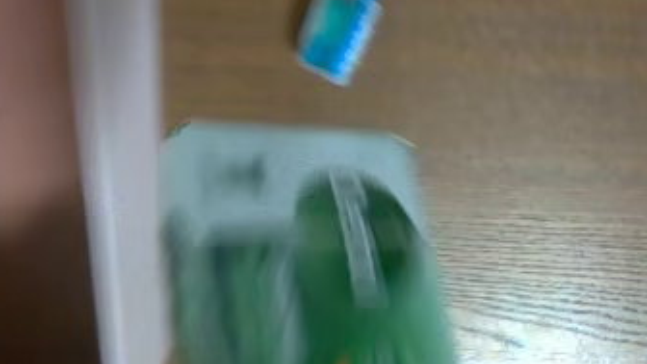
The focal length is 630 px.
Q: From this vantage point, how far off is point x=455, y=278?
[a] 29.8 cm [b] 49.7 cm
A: [a]
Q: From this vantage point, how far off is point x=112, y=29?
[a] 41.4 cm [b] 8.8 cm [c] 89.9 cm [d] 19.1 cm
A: [d]
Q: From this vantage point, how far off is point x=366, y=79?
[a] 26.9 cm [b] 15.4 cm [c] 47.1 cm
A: [a]
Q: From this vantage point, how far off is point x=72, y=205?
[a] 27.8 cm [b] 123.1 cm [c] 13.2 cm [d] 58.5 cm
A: [a]
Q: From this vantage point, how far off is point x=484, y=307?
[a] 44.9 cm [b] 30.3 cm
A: [b]
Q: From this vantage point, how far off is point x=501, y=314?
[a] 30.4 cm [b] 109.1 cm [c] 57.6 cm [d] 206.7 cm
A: [a]
